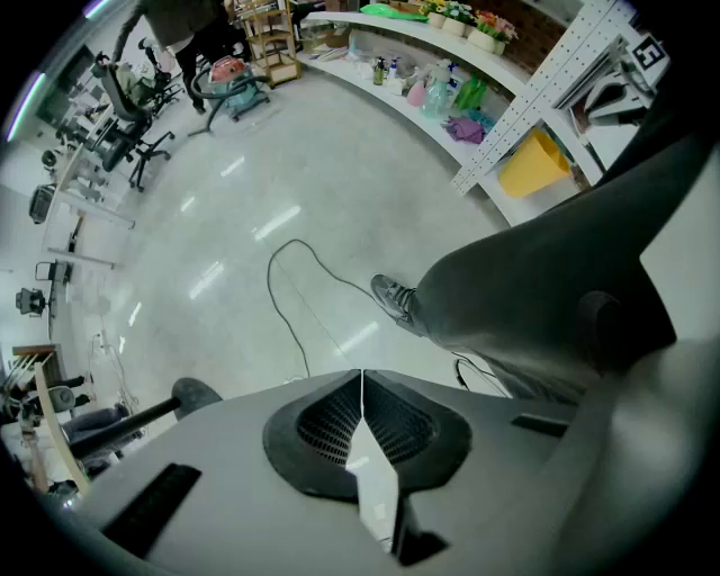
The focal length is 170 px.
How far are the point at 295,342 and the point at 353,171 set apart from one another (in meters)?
0.91

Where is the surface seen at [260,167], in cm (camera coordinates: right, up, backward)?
(-57.9, 68.9, -77.4)

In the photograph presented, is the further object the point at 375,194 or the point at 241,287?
the point at 375,194

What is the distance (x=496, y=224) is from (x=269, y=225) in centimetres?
132.2

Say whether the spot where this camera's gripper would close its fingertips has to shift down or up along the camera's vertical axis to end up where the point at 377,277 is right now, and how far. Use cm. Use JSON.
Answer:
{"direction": "up", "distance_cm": 9.5}

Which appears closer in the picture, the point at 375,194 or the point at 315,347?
the point at 315,347

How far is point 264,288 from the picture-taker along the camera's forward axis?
699 mm

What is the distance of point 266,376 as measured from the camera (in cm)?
64.7

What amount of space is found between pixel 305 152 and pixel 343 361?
113.5 cm

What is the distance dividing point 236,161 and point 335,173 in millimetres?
653

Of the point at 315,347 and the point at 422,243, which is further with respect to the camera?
the point at 422,243

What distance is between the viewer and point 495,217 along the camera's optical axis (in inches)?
35.45

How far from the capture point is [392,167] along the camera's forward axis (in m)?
0.85

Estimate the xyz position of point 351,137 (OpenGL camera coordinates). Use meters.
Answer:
(-0.062, 0.926, -0.858)

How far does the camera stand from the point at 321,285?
0.73m

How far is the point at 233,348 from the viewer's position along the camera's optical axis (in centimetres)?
64.6

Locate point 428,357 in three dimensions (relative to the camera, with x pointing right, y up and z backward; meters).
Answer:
(0.311, -0.329, -0.739)

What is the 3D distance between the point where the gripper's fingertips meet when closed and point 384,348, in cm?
65.6

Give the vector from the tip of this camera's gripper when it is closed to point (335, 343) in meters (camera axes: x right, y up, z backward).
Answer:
(-0.118, -0.188, -0.593)

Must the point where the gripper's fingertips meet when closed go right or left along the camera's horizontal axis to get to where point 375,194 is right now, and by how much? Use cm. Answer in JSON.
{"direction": "right", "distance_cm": 6.2}

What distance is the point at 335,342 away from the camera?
703 mm

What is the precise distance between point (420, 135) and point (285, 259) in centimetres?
121.4

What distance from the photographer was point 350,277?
29.36 inches

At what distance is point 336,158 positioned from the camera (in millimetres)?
824

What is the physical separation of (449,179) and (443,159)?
0.596ft
